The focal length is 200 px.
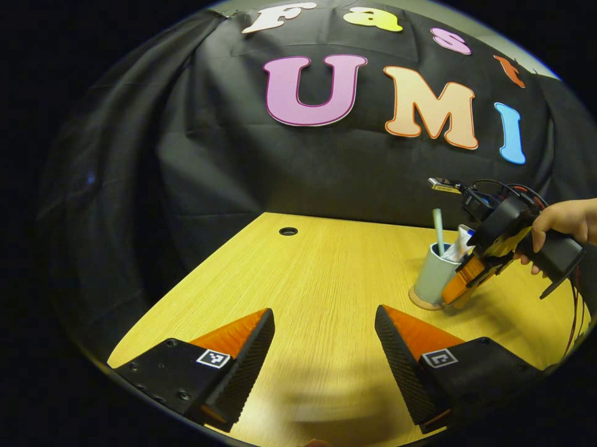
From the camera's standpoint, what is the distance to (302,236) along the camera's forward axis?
1.738ft

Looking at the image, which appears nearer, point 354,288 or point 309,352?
point 309,352

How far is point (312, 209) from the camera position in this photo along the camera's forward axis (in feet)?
2.107

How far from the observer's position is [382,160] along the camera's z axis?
0.521 metres

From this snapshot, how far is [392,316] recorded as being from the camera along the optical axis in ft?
0.370

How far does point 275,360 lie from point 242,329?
15.1 centimetres

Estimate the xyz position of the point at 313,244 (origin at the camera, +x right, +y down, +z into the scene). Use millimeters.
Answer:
(37, 59, 493)

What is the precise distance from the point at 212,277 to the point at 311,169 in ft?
1.399

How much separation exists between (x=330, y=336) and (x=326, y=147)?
524mm

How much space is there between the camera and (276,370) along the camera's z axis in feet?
0.594

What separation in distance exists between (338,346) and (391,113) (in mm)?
633

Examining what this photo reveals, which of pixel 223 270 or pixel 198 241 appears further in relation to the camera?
pixel 198 241

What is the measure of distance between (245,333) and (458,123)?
0.746 metres

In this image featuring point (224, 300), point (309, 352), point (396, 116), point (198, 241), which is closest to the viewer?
point (309, 352)

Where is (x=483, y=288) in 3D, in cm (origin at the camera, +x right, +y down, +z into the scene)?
(39.8, 16.5, 27.1)

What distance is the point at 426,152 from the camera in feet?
1.566

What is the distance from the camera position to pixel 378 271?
0.379 metres

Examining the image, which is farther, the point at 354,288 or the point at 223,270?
the point at 223,270

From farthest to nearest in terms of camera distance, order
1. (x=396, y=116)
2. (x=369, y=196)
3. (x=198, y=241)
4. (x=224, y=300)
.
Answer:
1. (x=198, y=241)
2. (x=369, y=196)
3. (x=396, y=116)
4. (x=224, y=300)

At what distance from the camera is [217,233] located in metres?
0.685

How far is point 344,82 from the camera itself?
41.8 centimetres

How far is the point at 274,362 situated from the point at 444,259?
0.997 ft

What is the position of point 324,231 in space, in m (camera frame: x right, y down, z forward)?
(0.073, 0.025, 0.565)
